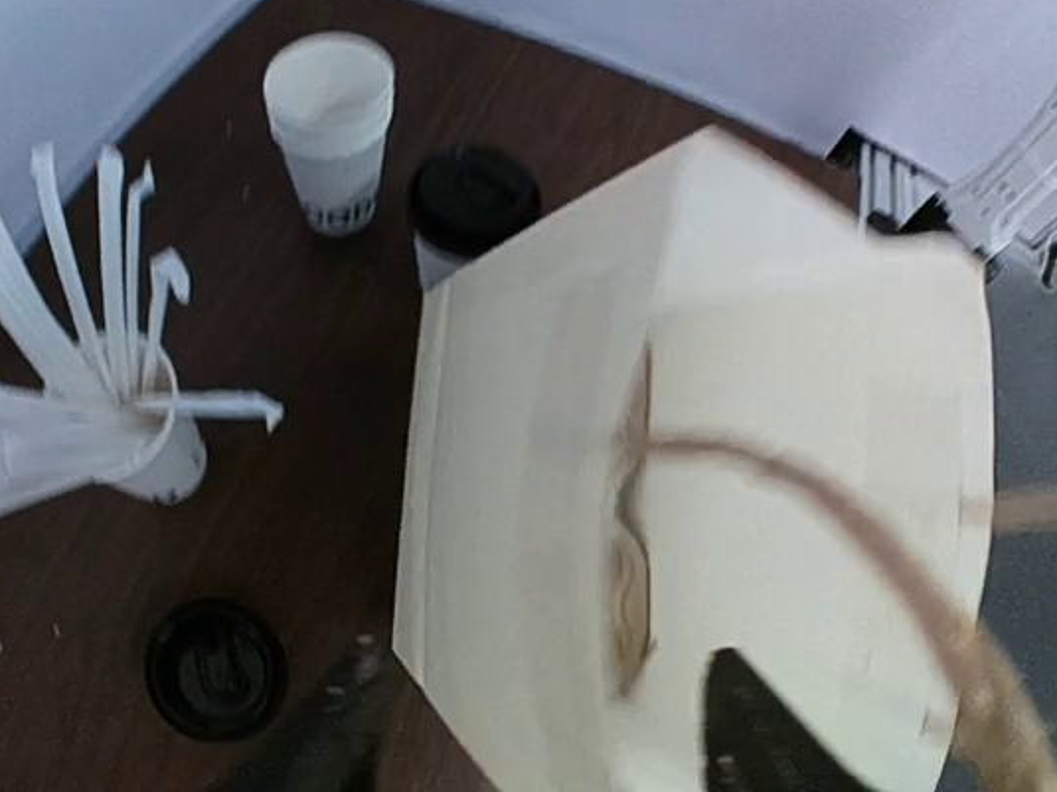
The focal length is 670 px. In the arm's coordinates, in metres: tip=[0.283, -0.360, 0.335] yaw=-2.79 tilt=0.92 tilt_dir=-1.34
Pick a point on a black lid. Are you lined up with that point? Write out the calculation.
Black lid: at (473, 198)
Spot straight below the gripper: (456, 663)
Error right in the image ≈ -0.010 m (measured parallel to the ground, though from here the point appears right of the landing spot)
Error up in the image ≈ 0.268 m
Image right, in the arm's axes = (cos(yaw), sin(yaw)) = (cos(-2.79), sin(-2.79)) = (-0.939, -0.344)
Image up, in the arm's axes = (-sin(yaw), cos(yaw)) = (0.344, -0.939)
Move = error right × image right + error up × image up = -0.010 × (-0.939, -0.344) + 0.268 × (0.344, -0.939) = (0.102, -0.248) m
Goal = tip + move = (0.283, -0.360) + (0.102, -0.248) = (0.385, -0.608) m
Distance to move = √(0.102² + (-0.248)²) = 0.268 m
Lined up (within 0.02 m)? 0.268 ≥ 0.02, so no
